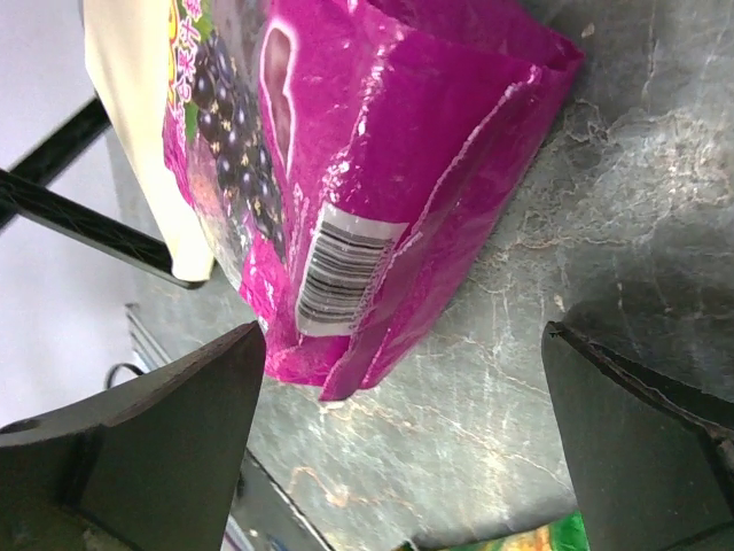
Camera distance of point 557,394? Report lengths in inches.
5.1 inches

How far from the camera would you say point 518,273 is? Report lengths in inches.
6.1 inches

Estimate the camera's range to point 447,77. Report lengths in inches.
3.7 inches

